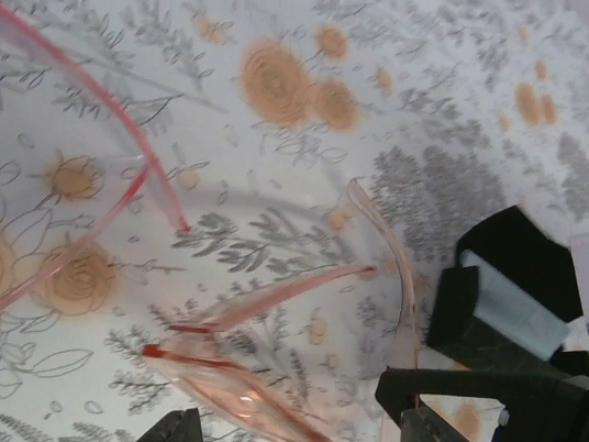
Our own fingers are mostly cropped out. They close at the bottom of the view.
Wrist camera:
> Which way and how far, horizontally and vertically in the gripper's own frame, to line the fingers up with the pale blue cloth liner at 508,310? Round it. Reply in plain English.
The sideways and vertical offset from the gripper's axis to the pale blue cloth liner at 508,310 is 6 inches right and 4 inches down.
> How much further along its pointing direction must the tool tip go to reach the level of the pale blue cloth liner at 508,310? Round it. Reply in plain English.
Moving straight along its axis, the tool tip reaches the level of the pale blue cloth liner at 508,310 after 9 inches.
